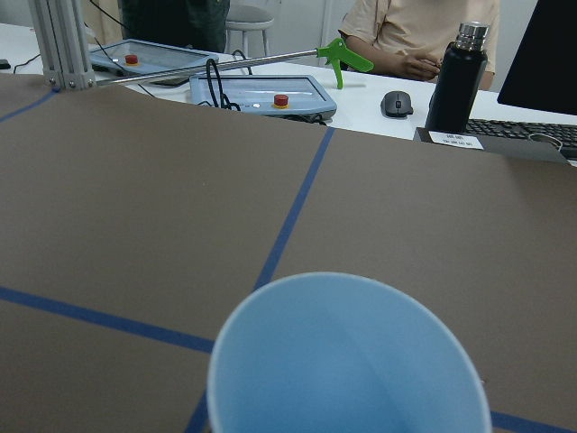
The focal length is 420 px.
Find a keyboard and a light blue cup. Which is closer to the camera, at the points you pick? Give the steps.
Keyboard: pixel (496, 128), depth ~ 82.0 cm
Light blue cup: pixel (277, 356), depth ~ 16.7 cm
Depths: 16.7 < 82.0
Closer: light blue cup
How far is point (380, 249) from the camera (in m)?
0.356
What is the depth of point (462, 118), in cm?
72.2
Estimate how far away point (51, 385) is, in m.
0.224
